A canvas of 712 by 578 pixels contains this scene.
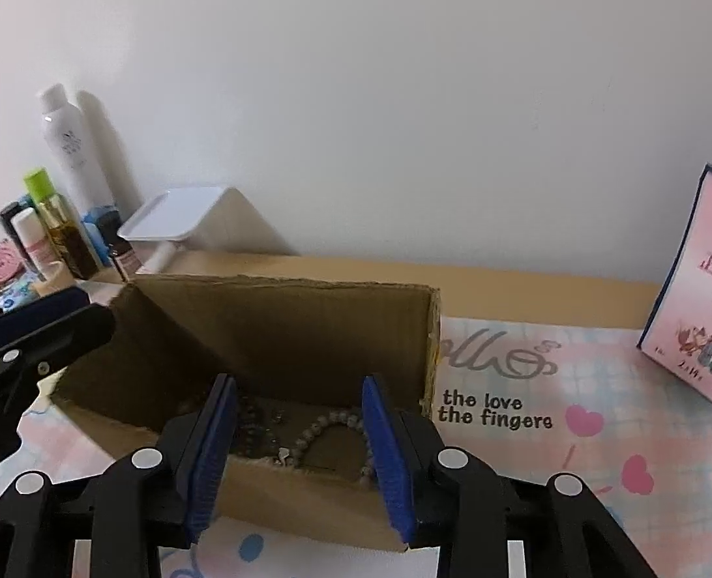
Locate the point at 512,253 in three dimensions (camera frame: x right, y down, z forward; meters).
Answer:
(0.155, -0.034, 0.374)

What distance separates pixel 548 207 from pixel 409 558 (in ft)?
1.00

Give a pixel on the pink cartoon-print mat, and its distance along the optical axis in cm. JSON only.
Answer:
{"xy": [594, 462], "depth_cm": 21.4}

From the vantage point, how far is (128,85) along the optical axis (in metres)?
0.33

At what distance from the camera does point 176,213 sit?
1.190 ft

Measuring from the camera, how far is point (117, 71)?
1.050 ft

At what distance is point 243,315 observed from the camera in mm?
215

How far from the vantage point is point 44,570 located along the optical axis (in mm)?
38

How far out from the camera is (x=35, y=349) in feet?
0.38

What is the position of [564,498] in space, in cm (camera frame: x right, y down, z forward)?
(4.5, 4.2, 6.6)

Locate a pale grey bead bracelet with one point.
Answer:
[333, 429]

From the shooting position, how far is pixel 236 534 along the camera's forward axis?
0.20 m

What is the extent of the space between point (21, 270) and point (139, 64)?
392 mm

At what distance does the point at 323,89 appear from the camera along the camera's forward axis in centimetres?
31.2

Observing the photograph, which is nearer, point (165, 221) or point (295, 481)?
point (295, 481)

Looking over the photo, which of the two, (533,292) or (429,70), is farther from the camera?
(533,292)

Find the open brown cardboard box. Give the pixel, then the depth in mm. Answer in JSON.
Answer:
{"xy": [300, 325], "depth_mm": 211}

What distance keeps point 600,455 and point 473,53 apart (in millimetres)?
304

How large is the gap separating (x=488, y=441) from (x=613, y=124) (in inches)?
10.71
